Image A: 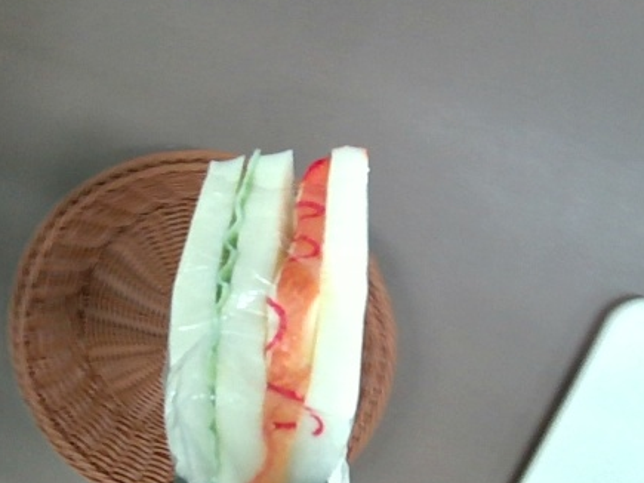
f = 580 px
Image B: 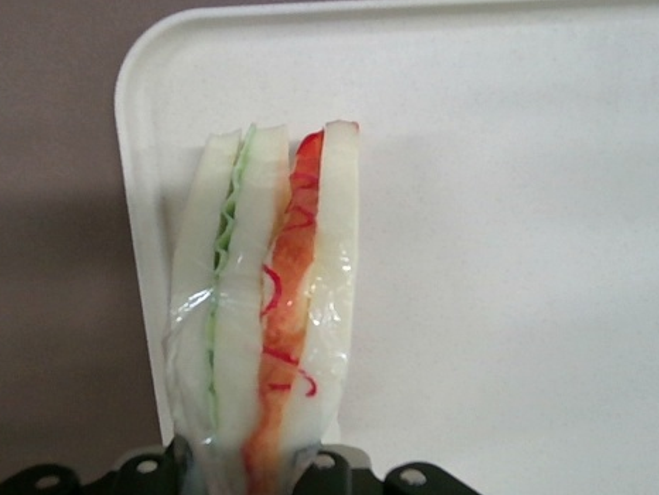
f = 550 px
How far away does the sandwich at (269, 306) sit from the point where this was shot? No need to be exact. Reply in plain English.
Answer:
0.13 m or so.
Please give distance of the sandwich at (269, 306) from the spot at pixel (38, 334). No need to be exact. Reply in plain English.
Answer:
They're about 0.14 m apart.
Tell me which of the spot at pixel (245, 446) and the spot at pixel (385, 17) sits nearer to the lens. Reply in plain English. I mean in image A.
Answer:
The spot at pixel (245, 446) is closer.
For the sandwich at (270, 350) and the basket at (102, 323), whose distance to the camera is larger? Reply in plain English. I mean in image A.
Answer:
The basket is further.
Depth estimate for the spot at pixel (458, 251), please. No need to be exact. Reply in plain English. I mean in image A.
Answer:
It's about 0.47 m away.
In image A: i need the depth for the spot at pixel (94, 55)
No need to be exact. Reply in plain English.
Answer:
It's 0.46 m away.
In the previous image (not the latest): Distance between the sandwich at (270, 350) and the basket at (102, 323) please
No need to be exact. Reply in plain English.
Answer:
Looks like 0.39 m.
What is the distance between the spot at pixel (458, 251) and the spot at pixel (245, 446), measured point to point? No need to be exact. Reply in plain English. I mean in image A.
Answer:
It comes to 0.37 m.
